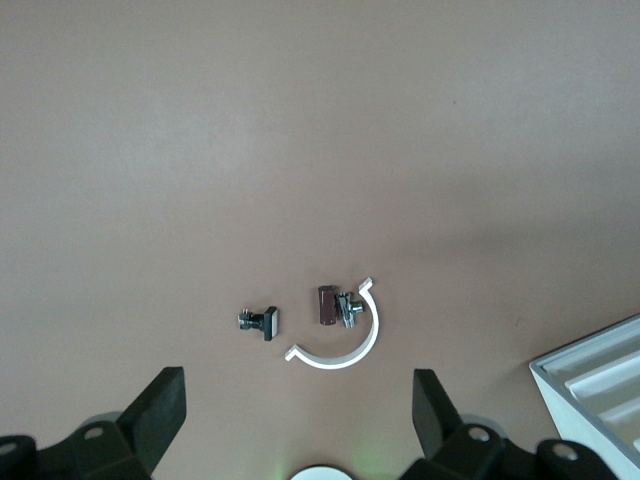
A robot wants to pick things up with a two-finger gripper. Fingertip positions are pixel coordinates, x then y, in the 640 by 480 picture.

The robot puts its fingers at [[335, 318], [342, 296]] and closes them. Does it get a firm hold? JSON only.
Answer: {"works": false, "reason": "too_narrow"}

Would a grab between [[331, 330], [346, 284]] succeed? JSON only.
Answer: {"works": true}

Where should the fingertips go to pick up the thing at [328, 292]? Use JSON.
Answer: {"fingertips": [[313, 294], [359, 317]]}

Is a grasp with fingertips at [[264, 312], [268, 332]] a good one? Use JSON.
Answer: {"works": false, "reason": "too_narrow"}

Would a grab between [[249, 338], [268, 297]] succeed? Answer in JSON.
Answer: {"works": true}

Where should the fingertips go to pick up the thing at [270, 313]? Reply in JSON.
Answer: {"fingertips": [[261, 343], [265, 298]]}

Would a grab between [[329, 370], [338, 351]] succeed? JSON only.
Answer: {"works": true}

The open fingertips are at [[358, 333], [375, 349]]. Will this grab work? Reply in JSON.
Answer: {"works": true}

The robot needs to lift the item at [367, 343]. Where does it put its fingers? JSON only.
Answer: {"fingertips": [[354, 340], [370, 353]]}

